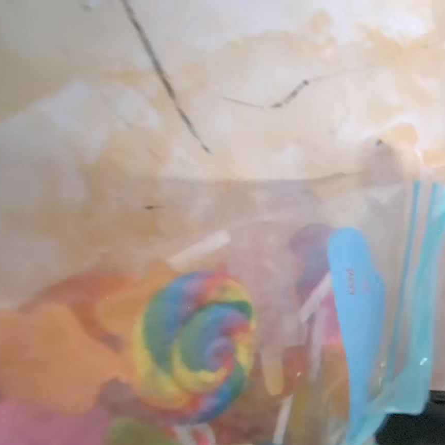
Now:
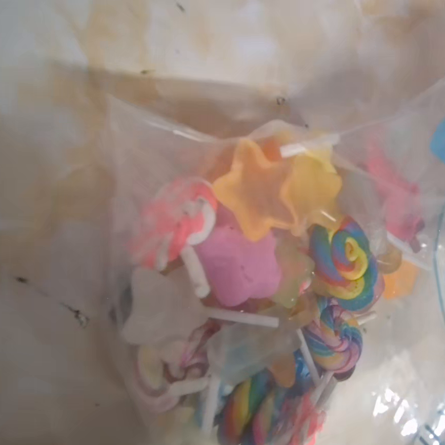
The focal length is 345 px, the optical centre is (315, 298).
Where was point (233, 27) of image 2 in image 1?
[262, 169]
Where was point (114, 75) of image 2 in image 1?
[113, 210]
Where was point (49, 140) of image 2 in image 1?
[24, 270]
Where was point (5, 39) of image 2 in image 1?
[4, 174]
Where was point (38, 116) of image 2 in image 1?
[18, 246]
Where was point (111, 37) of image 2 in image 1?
[119, 175]
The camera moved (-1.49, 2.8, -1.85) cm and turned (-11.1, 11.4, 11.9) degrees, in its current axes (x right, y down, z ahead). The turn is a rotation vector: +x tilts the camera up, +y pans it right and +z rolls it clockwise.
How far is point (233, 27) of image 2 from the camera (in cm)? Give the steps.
In image 1: (262, 169)
Lens distortion: small, but non-square pixels can throw off triangulation
Depth by eye ≈ 9.4 cm
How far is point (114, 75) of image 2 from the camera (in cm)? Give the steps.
In image 1: (113, 210)
Lens distortion: small, but non-square pixels can throw off triangulation
Depth by eye ≈ 7.9 cm
